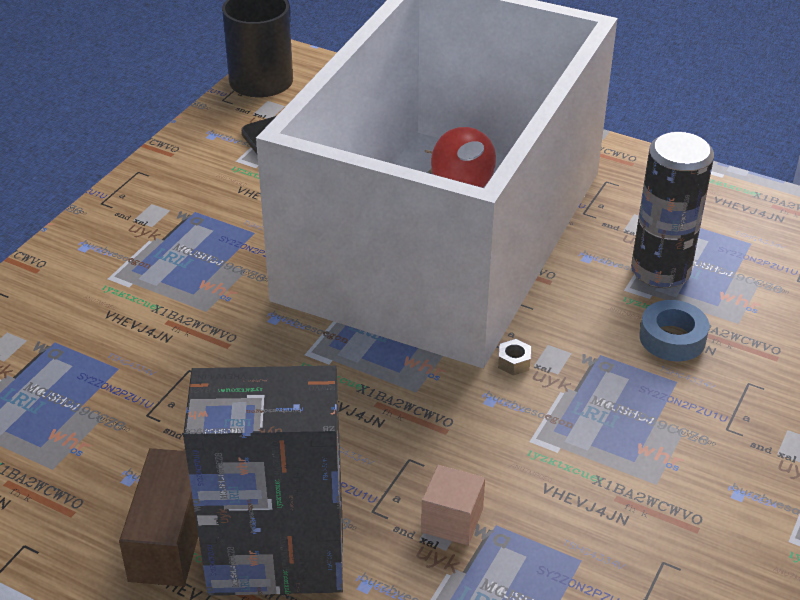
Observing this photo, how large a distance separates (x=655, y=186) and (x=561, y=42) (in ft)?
0.614

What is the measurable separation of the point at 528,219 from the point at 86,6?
2361 mm

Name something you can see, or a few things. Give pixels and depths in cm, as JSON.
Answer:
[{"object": "mug", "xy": [258, 46], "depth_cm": 134.2}, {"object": "block", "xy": [160, 522], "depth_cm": 89.5}]

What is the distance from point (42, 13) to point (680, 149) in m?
2.406

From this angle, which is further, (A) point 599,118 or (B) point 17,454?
(A) point 599,118

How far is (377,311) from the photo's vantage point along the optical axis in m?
1.089

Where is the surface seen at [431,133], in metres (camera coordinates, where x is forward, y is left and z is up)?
(1.322, -0.032, 0.168)

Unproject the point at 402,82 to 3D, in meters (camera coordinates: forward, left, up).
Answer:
(1.249, -0.002, 0.207)

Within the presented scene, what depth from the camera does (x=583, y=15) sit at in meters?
1.173

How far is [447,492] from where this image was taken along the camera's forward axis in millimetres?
931

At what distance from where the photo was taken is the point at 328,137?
1123 mm

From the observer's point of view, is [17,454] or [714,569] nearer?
[714,569]

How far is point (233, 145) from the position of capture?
131.6 cm

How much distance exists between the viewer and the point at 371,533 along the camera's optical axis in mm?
948

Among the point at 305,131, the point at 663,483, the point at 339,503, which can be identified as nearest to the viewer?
the point at 339,503

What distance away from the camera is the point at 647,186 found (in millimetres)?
1099

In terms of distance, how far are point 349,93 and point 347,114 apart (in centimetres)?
1.9

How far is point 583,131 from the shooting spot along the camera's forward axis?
1171 millimetres
